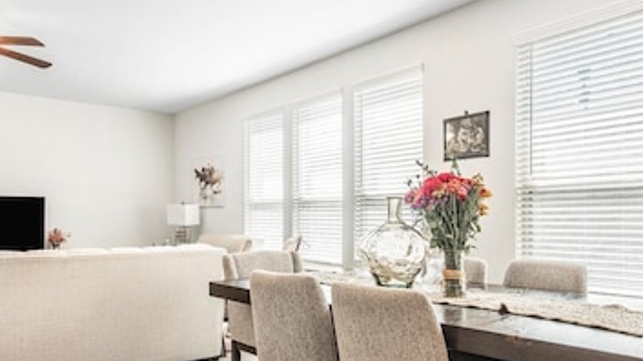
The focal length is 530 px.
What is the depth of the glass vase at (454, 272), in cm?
241.2
